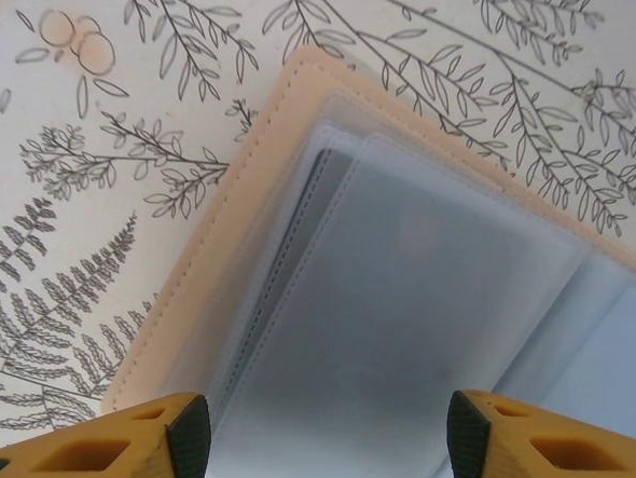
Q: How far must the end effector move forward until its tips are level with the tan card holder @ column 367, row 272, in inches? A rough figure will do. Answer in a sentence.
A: The axial distance from the jaws to the tan card holder @ column 367, row 272 is 1 in.
